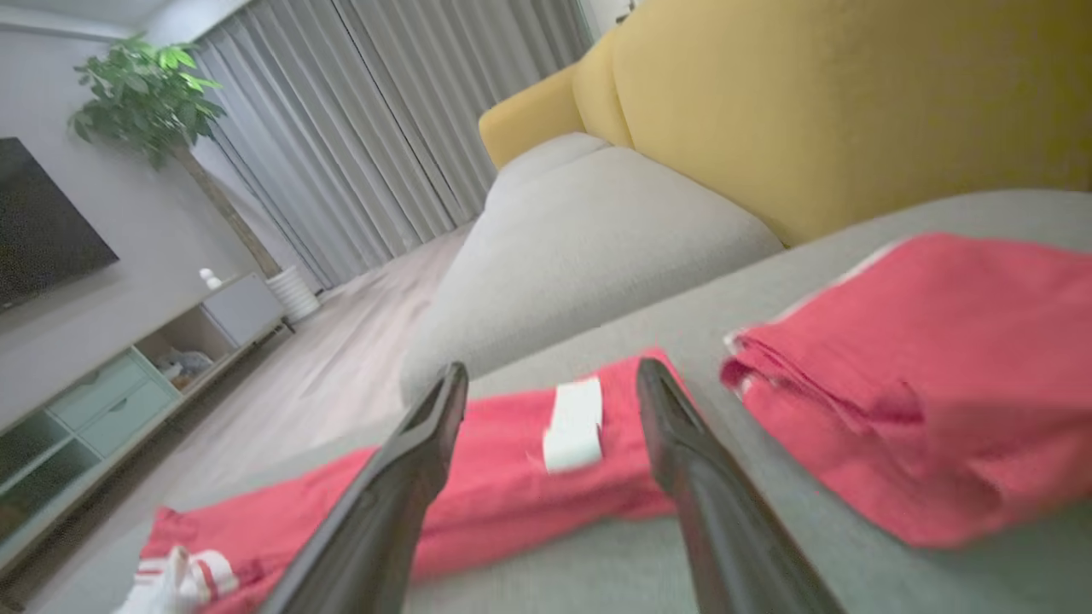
Q: For my lab report, what is the width of the label?
A: Roughly 2.6 cm
Q: From this vantage point, how far off is the label?
A: Roughly 21.0 cm
